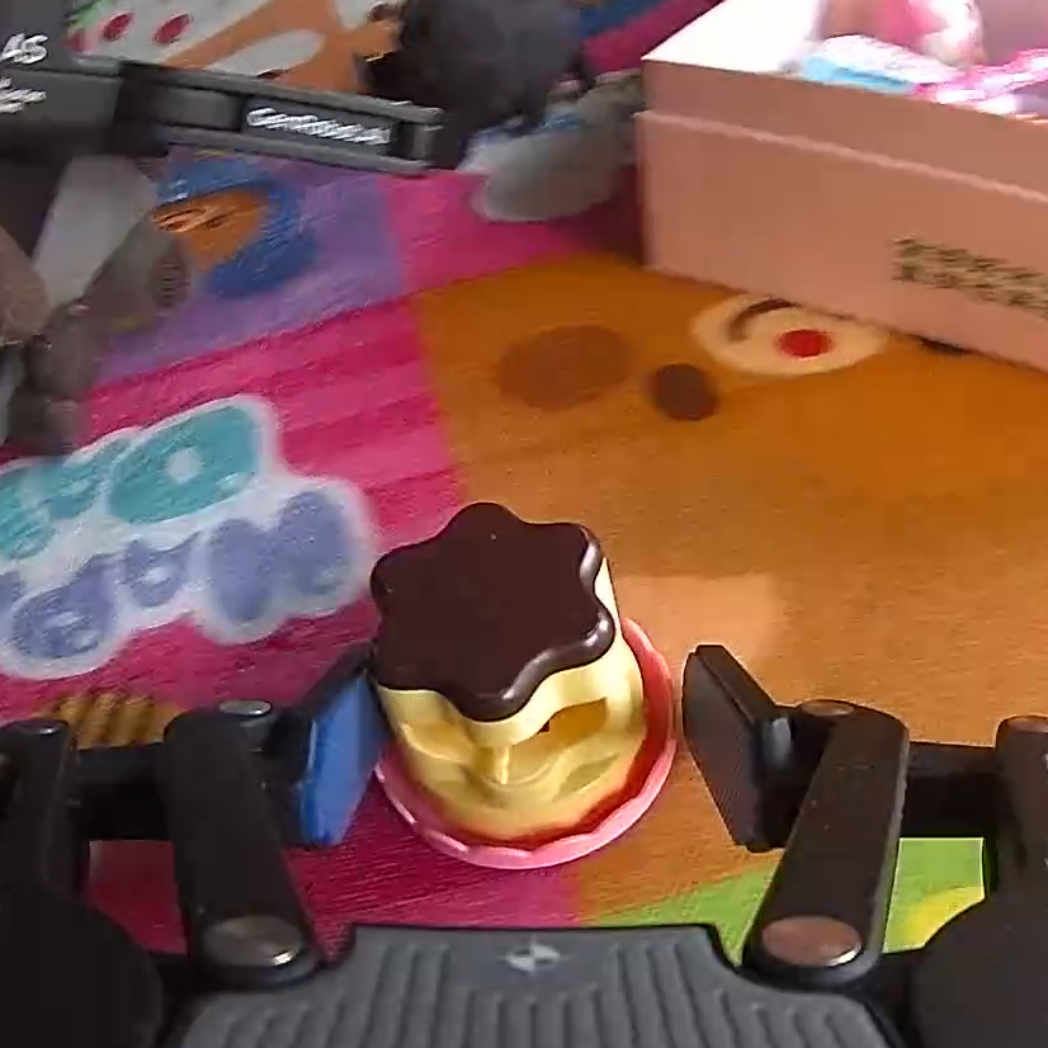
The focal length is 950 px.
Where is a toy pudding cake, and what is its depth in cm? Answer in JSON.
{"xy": [508, 679], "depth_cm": 11.1}
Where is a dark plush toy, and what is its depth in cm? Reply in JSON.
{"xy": [487, 37], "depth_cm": 34.4}
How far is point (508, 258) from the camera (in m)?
0.301
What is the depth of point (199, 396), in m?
0.269
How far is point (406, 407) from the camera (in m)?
0.248
